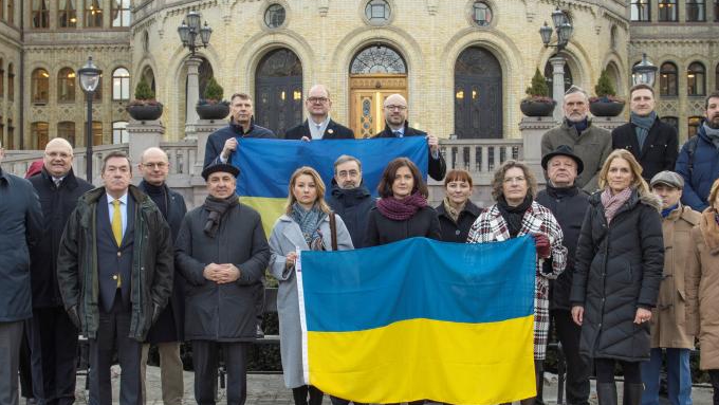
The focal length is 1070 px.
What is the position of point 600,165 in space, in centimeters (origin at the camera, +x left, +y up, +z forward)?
(-238, 37, 1061)

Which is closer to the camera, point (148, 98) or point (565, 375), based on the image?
point (565, 375)

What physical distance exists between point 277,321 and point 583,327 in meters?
3.76

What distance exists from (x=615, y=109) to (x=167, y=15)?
74.8 feet

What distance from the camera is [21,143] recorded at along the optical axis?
48.9m

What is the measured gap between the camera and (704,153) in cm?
1027

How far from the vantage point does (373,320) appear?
8689 mm

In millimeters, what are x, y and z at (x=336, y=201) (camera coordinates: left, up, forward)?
(204, 10, 9539)

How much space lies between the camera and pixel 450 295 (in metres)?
8.52

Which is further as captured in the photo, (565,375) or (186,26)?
(186,26)

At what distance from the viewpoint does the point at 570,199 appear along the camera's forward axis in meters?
8.91

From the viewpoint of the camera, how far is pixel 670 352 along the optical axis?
8.90m

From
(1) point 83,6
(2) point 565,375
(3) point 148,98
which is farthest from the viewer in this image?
(1) point 83,6

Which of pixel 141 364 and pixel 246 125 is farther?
pixel 246 125

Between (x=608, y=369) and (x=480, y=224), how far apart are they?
1.50 meters

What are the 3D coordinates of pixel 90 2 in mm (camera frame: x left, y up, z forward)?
(12686, 9420, 49919)

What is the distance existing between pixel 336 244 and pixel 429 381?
1.38 meters

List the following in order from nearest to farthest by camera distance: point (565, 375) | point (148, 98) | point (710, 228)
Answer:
1. point (710, 228)
2. point (565, 375)
3. point (148, 98)

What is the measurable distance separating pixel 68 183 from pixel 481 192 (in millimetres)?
14410

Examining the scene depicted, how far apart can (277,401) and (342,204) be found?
2001mm

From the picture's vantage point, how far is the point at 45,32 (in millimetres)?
49315

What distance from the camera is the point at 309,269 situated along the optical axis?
8.77 metres

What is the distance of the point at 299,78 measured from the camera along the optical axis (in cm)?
3751
